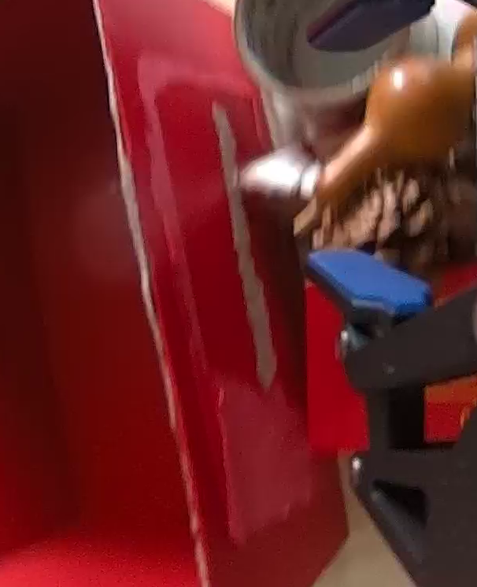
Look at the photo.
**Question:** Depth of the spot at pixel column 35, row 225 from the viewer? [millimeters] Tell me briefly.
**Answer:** It's roughly 397 mm from the lens.

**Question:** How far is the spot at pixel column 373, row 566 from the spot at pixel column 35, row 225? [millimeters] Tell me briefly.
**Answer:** approx 317 mm

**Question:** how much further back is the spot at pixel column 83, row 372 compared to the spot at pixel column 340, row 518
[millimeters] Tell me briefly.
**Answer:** The gap is 89 mm.

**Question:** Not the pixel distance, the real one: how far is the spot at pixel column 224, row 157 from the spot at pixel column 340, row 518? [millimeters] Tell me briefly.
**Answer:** They're about 204 mm apart.

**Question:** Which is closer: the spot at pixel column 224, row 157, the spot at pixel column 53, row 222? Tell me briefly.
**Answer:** It's the spot at pixel column 224, row 157.

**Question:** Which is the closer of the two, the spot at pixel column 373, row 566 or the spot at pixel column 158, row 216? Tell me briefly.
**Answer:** Looks like the spot at pixel column 158, row 216.

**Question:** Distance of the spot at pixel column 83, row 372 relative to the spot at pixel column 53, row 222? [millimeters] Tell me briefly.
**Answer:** Somewhere around 107 mm.

